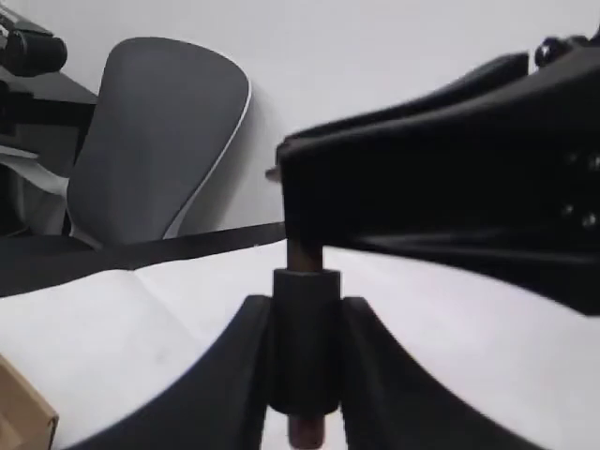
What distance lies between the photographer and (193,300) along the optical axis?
59.2 centimetres

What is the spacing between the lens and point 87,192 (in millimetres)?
1122

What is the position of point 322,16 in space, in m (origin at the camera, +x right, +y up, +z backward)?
(0.039, 0.335, -0.826)

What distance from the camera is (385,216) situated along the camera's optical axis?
3.97 inches

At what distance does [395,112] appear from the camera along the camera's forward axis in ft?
0.40

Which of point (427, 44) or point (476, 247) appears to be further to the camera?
point (427, 44)

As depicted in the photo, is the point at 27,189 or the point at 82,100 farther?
the point at 27,189

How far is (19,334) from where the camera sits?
0.46m

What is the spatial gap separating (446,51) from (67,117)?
3.348ft

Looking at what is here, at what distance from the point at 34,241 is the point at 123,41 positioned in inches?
21.11

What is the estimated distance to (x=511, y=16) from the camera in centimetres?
64.8

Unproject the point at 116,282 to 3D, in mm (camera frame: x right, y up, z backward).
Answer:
(-229, -97, -579)

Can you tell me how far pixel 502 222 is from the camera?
10.1cm

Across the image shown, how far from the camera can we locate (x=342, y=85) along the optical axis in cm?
82.8

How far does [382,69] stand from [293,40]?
198 mm

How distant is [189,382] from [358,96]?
77.7cm

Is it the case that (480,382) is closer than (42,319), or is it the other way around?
(42,319)
